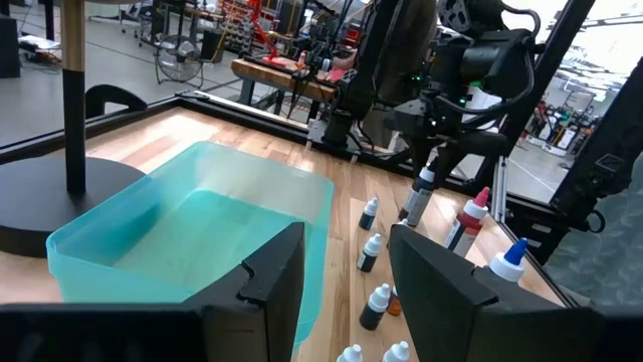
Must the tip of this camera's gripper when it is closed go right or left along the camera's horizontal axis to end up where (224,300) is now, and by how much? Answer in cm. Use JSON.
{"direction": "left", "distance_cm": 2.8}

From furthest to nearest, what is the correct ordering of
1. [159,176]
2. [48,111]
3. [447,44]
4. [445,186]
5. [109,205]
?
[48,111] → [445,186] → [447,44] → [159,176] → [109,205]

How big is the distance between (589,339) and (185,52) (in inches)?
145.98

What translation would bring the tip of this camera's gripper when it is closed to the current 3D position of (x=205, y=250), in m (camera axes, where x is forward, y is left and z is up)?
(0.235, 0.136, -0.052)

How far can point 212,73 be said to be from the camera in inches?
137.93

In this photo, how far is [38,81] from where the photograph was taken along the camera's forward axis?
246.8 centimetres

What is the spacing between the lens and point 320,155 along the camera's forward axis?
0.734 m

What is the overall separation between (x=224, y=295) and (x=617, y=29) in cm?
402.8

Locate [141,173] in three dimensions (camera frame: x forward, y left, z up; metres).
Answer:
(0.390, 0.221, 0.013)

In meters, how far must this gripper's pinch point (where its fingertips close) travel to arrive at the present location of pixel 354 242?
0.350

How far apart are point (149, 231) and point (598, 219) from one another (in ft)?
3.443

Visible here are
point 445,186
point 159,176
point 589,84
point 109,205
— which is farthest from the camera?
point 589,84

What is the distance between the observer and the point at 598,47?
2931mm

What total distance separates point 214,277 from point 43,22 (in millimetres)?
4252

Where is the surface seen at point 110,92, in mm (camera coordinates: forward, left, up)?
(562, 374, 161)

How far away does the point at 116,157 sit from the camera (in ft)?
1.555

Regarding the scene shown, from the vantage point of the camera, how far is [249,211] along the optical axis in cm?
43.7

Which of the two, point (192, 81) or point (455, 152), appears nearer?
point (455, 152)

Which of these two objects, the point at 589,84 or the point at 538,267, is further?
the point at 589,84

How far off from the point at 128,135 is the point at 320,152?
0.386 meters

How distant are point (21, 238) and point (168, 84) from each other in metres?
3.074

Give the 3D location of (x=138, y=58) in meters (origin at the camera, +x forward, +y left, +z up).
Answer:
(3.430, 1.979, 1.332)

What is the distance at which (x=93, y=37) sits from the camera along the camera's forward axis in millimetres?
3534

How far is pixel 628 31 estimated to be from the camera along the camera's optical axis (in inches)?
109.29

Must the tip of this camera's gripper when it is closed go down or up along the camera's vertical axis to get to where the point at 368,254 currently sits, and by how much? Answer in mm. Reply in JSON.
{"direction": "down", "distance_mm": 65}

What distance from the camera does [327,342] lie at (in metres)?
0.293

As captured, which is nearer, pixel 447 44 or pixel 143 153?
pixel 447 44
